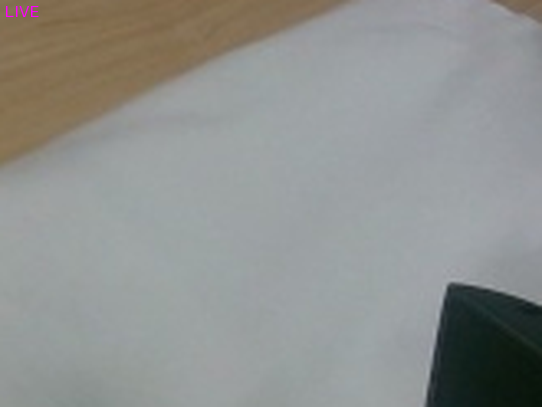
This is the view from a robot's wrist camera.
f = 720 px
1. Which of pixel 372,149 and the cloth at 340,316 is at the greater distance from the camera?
pixel 372,149
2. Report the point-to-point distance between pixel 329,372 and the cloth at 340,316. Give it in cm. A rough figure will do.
2
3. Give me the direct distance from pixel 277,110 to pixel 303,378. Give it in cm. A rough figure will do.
10
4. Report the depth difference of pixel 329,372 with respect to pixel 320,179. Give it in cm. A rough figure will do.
-5
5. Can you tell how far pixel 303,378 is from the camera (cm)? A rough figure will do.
19
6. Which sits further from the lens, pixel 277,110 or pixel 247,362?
pixel 277,110
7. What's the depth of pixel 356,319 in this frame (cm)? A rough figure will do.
21
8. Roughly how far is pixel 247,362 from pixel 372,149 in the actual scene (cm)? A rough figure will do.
10
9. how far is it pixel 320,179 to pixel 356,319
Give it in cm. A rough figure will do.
5
